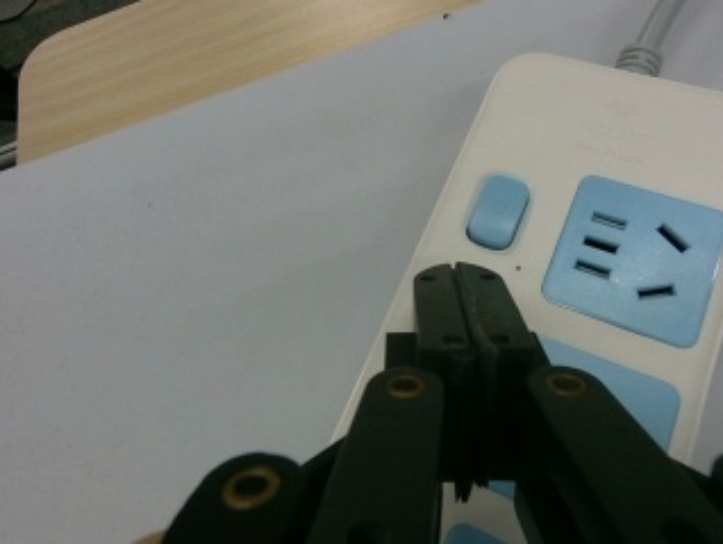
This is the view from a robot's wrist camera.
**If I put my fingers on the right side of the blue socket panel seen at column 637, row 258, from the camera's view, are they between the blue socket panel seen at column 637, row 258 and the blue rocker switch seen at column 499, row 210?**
no

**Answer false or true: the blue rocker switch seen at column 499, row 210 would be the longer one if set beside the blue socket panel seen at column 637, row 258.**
false

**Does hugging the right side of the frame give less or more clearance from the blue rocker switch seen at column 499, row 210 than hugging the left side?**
less

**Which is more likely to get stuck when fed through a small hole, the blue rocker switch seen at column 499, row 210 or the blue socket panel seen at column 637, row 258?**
the blue socket panel

